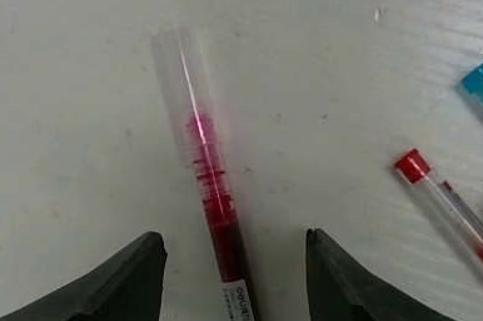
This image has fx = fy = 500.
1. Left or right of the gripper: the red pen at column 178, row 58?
Left, judging by the image.
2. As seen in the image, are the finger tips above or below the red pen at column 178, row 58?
In the image, the finger tips are below the red pen at column 178, row 58.
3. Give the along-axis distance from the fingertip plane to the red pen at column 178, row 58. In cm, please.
Roughly 5.3 centimeters ahead of the tips.
